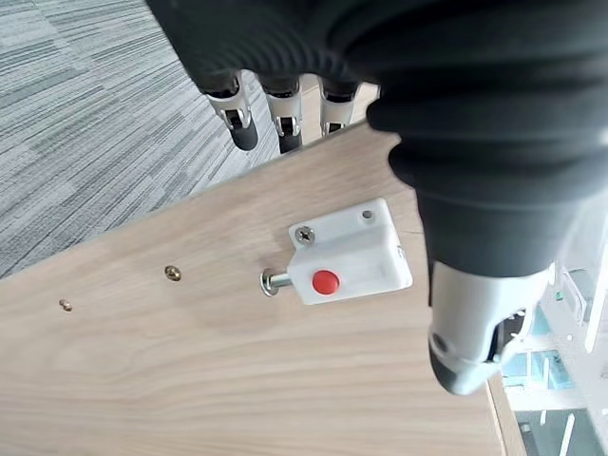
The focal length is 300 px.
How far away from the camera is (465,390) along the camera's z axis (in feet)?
0.254

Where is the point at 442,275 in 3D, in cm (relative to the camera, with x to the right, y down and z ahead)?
(2.8, 0.7, 6.2)

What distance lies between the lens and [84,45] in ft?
2.981

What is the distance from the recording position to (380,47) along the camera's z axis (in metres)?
0.048

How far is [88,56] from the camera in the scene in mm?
914

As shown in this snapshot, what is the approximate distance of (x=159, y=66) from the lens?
1.165 metres

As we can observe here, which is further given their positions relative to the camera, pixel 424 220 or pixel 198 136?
pixel 198 136

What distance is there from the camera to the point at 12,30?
740 millimetres

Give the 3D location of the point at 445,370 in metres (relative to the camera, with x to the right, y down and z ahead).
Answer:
(0.034, 0.032, 0.076)

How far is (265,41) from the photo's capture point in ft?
0.207

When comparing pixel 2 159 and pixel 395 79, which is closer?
pixel 395 79

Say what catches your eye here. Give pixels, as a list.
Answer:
- white catch [348,256]

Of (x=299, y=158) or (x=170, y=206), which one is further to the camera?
(x=170, y=206)

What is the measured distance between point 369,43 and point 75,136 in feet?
3.416

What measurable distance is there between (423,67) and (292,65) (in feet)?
0.114

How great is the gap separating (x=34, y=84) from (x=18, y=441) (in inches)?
33.43

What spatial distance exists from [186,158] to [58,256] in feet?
3.612

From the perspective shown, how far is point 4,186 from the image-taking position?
64.9cm
